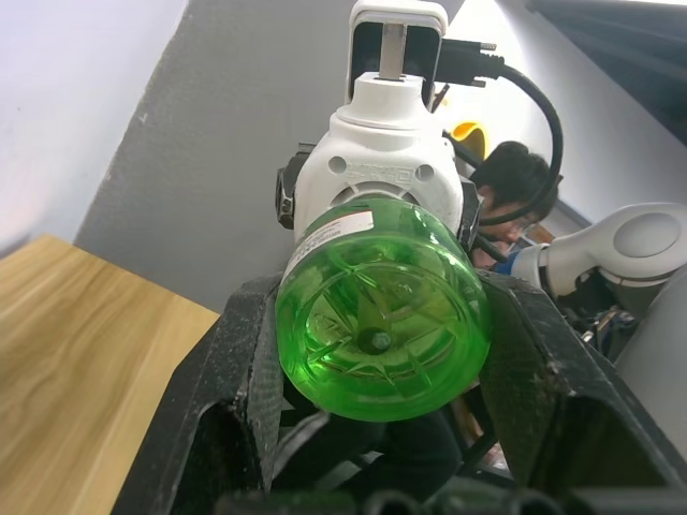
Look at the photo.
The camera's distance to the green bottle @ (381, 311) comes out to 8 cm.
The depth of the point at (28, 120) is 40 cm.
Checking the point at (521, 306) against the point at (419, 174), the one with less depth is the point at (521, 306).
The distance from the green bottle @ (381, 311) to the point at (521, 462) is 4 cm.
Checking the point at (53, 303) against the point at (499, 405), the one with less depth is the point at (499, 405).
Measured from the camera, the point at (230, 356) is 7 cm away.
